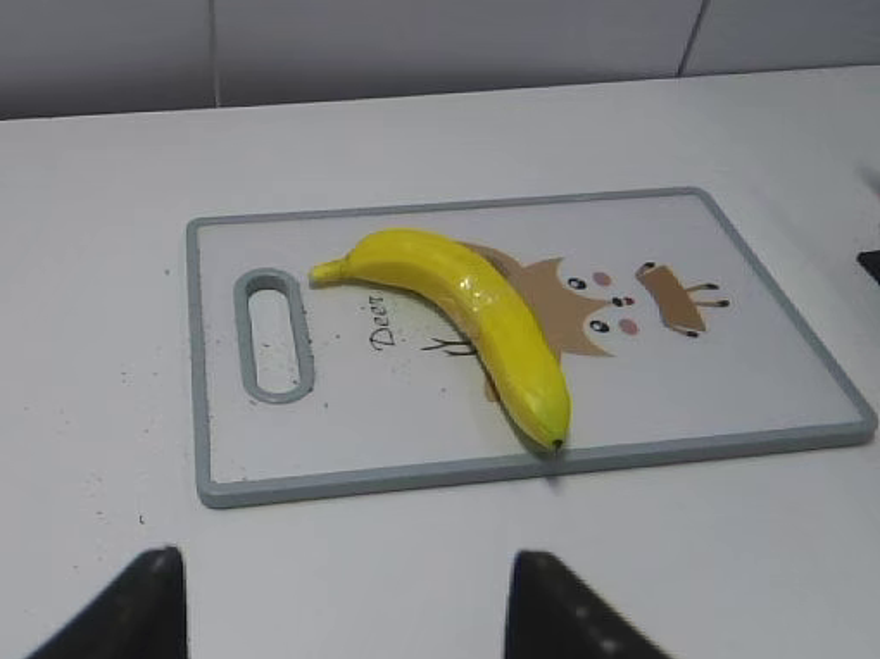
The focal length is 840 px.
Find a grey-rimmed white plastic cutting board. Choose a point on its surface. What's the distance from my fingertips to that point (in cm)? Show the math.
Where the fingertips would meet: pixel (348, 617), depth ≈ 12.0 cm
Grey-rimmed white plastic cutting board: pixel (399, 413), depth ≈ 45.7 cm
Ahead = object depth - fingertip depth = 45.7 - 12.0 = 33.7 cm
Right of the fingertips ≈ 3.3 cm
Down from the fingertips ≈ -1.9 cm
Distance = sqrt(ahead^2 + right^2 + down^2) = sqrt(33.7^2 + 3.3^2 + (-1.9)^2) = 33.9 cm
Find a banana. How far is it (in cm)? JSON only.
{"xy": [433, 266], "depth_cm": 49.5}
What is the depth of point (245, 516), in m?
0.417
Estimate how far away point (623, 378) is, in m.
0.478
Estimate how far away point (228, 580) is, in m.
0.393
